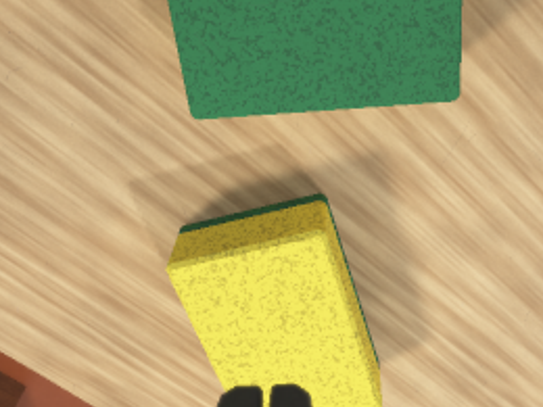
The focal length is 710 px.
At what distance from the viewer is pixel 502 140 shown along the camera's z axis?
0.29m

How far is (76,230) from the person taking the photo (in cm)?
33.4

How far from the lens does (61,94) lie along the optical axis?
0.989ft

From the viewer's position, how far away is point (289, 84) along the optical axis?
0.829 feet

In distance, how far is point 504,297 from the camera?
0.33 metres

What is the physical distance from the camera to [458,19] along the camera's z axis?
0.24 meters

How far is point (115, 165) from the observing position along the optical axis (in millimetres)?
315

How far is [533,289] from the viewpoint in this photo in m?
0.33

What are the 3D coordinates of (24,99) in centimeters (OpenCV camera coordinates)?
(-10.0, -4.2, 30.4)

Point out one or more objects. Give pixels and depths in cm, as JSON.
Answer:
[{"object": "sponge", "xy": [316, 7], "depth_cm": 23.9}]

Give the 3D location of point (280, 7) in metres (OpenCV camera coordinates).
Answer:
(0.004, -0.065, 0.240)
